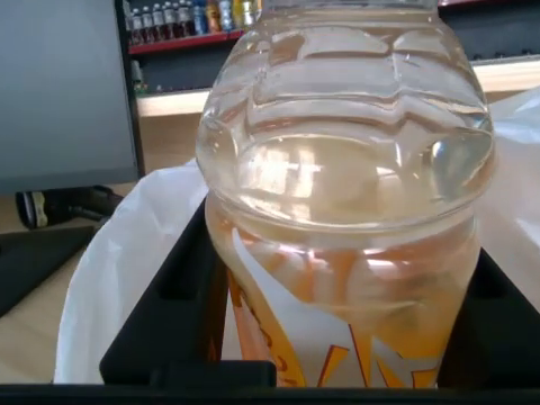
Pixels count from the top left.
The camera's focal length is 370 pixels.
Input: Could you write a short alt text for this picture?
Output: A clear plastic bottle with an orange and white label, seen up close between dark gripper jaws.
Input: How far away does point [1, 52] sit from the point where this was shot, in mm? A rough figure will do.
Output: 376
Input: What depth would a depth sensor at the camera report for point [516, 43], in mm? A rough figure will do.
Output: 1466
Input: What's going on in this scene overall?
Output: A clear bottle holding a pale liquid fills much of the view, with dark gripper parts on either side of it. Behind it is a crinkled white plastic bag on a light wooden surface. Farther back, a row of drinks stands on a red-edged shelf, and a grey panel with a dark edge is at the left.
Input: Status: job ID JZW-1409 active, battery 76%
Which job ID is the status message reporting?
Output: JZW-1409
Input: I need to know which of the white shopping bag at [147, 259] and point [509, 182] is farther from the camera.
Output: point [509, 182]
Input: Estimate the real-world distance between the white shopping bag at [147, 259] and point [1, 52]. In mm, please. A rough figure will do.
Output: 348
